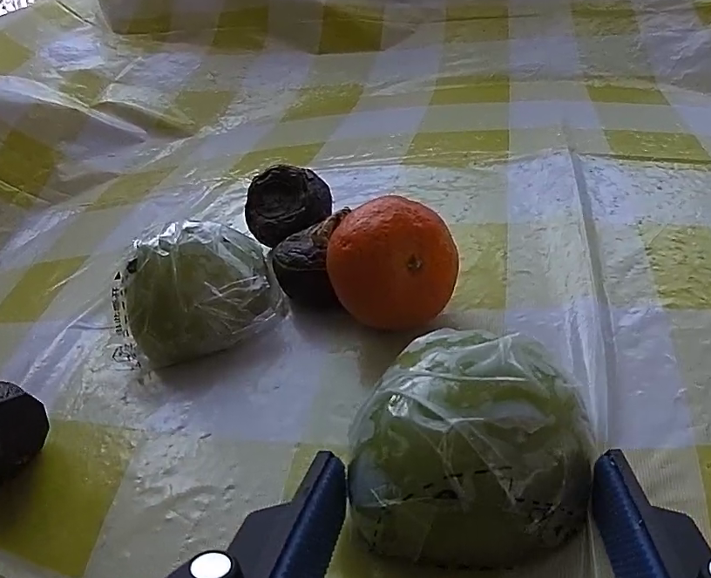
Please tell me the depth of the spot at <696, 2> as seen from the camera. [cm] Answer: Its depth is about 36.3 cm.
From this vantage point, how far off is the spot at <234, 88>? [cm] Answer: Somewhere near 44.9 cm.
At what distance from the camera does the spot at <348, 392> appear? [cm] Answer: The spot at <348, 392> sits about 16.1 cm away.
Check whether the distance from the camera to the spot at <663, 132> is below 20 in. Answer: Yes.
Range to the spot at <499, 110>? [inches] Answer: Its depth is about 13.1 in.
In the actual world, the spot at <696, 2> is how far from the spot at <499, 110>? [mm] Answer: Estimated: 252 mm.
